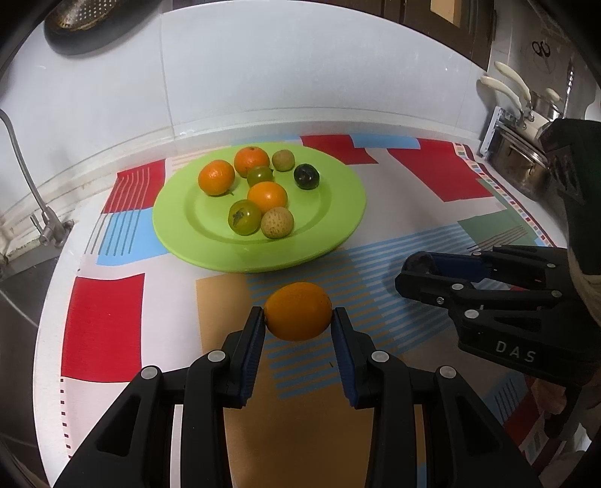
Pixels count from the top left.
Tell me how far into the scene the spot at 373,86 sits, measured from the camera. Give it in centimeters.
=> 29.4 centimeters
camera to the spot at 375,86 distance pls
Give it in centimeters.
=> 29.5 centimeters
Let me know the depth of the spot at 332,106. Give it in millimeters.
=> 311 millimeters
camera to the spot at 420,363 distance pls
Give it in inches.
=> 5.1 inches
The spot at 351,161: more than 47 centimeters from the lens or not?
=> No
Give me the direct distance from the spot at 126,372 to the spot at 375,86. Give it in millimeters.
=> 477 millimeters
